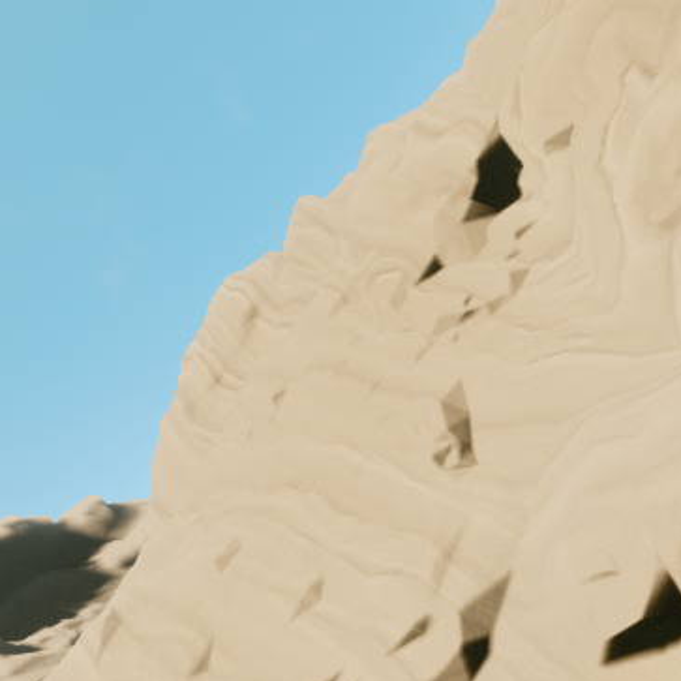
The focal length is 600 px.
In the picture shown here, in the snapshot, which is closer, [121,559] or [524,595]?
[524,595]

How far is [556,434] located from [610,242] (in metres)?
4.38

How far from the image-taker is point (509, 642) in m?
11.0

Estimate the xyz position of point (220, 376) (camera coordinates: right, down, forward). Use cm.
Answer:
(-504, 129, 2618)

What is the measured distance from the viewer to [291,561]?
568 inches

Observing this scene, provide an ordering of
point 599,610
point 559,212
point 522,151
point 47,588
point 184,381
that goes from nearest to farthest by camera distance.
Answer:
point 599,610
point 559,212
point 522,151
point 184,381
point 47,588

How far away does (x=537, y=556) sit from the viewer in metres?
11.4

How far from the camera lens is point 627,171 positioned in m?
11.8

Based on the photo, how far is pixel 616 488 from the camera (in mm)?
9653

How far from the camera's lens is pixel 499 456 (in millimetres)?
13871

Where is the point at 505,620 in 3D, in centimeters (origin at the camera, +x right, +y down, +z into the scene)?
(289, 471, 1131)

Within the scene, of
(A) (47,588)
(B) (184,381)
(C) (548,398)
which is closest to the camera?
(C) (548,398)

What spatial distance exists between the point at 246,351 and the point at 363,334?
328 inches

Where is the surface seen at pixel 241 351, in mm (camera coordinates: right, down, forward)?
(-4226, 276, 26315)

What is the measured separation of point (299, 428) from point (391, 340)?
3.74 meters

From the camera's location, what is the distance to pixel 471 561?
39.5 feet

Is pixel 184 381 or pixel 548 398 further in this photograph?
pixel 184 381

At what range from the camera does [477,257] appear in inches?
698

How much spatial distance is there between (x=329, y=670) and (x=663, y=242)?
10.1 metres

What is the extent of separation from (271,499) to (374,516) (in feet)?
11.3

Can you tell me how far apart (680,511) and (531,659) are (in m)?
3.76

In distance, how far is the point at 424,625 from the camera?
37.9 ft
